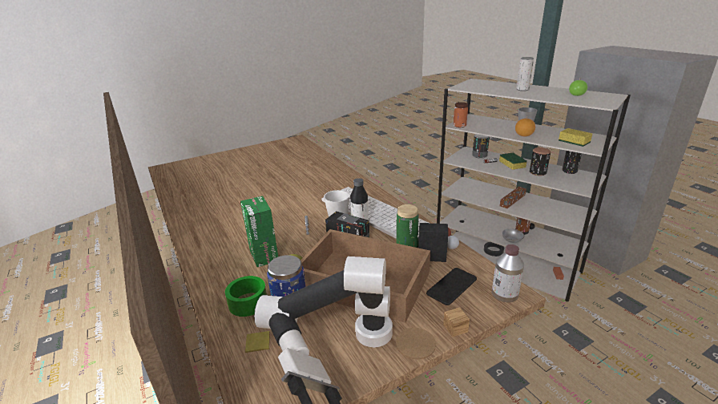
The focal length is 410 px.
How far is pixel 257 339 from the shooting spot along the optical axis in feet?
3.065

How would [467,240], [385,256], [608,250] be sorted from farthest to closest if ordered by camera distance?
1. [467,240]
2. [608,250]
3. [385,256]

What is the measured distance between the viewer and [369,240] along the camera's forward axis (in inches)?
45.32

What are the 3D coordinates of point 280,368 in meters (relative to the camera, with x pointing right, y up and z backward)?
(-0.165, -0.348, -0.867)

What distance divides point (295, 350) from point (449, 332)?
15.06 inches

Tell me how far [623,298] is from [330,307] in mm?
1572

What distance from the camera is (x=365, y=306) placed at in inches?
34.04

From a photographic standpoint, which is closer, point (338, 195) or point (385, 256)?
point (385, 256)

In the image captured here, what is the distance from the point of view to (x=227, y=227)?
138.5cm

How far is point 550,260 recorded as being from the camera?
6.184ft

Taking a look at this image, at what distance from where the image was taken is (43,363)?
169.8cm

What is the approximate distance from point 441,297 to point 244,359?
1.583 feet

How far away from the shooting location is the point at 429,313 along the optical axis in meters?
0.992

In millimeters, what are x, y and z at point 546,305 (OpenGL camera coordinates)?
(854, -470, -1890)

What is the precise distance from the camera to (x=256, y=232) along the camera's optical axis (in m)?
1.132

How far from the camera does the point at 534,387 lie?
151.4 centimetres

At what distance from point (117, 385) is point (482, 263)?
4.750 feet

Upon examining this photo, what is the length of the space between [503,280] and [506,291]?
3.2cm

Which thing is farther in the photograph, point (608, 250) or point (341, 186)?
point (608, 250)

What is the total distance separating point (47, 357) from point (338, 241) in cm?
144.8

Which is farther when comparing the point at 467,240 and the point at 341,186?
the point at 467,240

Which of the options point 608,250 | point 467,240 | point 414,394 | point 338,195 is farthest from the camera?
point 467,240

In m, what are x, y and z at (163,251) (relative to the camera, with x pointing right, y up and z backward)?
(-1.134, -0.285, -2.396)
